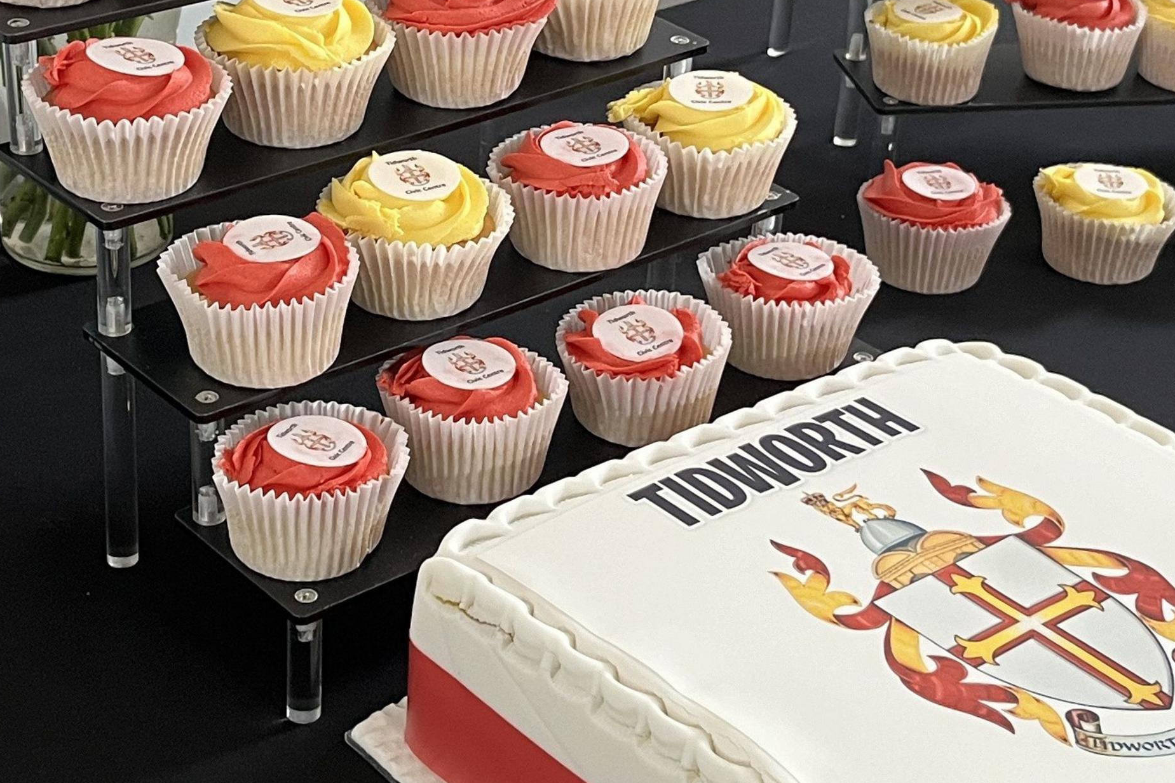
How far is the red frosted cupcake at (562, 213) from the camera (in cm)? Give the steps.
Opposite edges: (488, 169), (667, 169)
True size ≈ 9.8 cm
Size in the image = 667 - 488 = 179 px
Focal length ≈ 2190 px
Distance = focal length · true size / size in the image = 2190 · 9.8 / 179 = 119.9 cm
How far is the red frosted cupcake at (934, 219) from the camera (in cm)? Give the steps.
Opposite edges: (859, 209), (1011, 209)
True size ≈ 10.2 cm
Size in the image = 1011 - 859 = 152 px
Distance = focal length · true size / size in the image = 2190 · 10.2 / 152 = 147.0 cm
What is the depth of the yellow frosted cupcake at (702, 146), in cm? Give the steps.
Opposite edges: (609, 117), (794, 117)
True size ≈ 10.7 cm
Size in the image = 794 - 609 = 185 px
Distance = focal length · true size / size in the image = 2190 · 10.7 / 185 = 126.7 cm
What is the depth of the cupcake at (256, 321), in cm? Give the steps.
Opposite edges: (158, 263), (361, 263)
True size ≈ 10.0 cm
Size in the image = 361 - 158 = 203 px
Distance = focal length · true size / size in the image = 2190 · 10.0 / 203 = 107.9 cm
